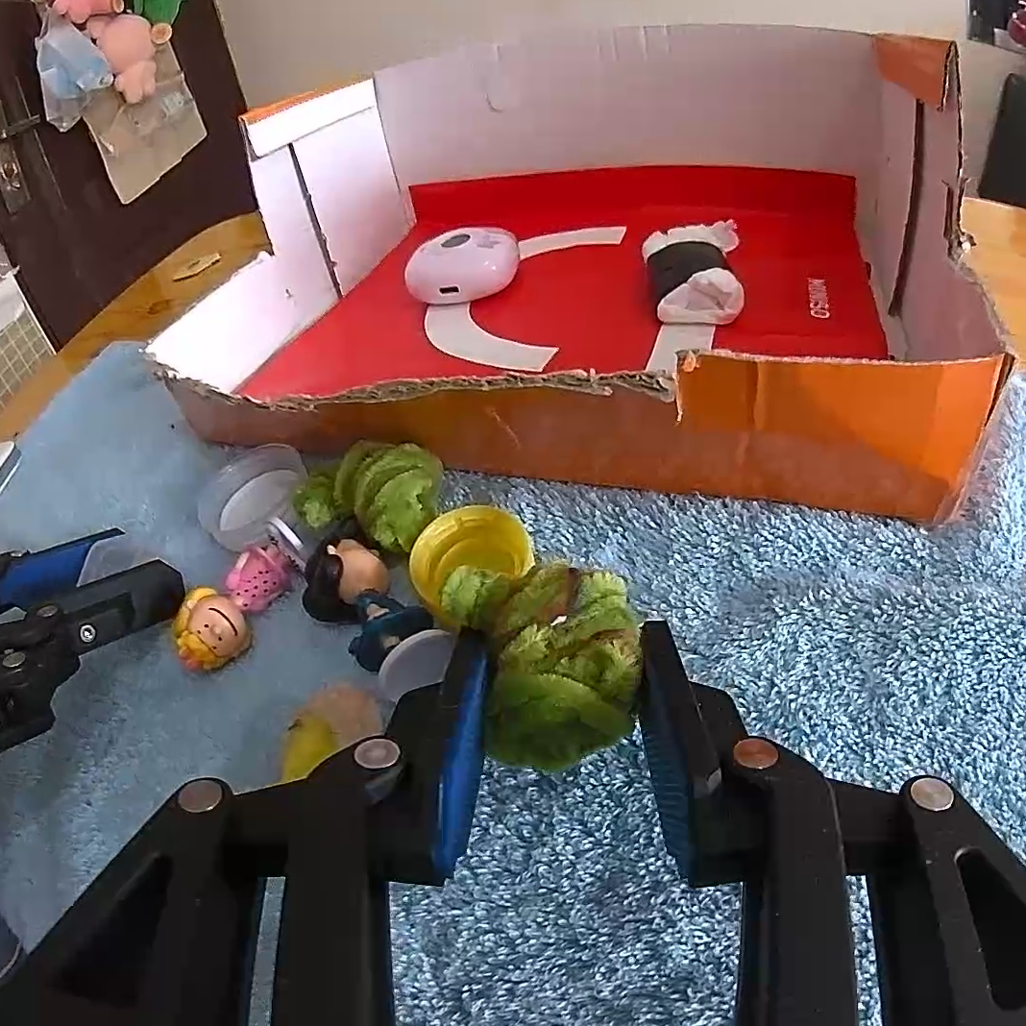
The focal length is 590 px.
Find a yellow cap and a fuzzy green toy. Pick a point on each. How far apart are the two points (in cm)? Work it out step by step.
Yellow cap: pixel (481, 537), depth ≈ 14.8 cm
Fuzzy green toy: pixel (562, 628), depth ≈ 10.6 cm
Offset across the image ≈ 2.4 cm
Depth offset = 14.8 - 10.6 = 4.2 cm
Distance = √(offset across the image² + depth offset²) = √(2.4² + 4.2²) = 4.8 cm
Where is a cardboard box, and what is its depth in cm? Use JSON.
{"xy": [861, 112], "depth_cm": 21.6}
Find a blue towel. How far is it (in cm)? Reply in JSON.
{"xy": [946, 654], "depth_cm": 11.1}
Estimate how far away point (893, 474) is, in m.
0.126
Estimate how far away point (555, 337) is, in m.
0.220
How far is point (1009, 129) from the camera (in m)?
0.754
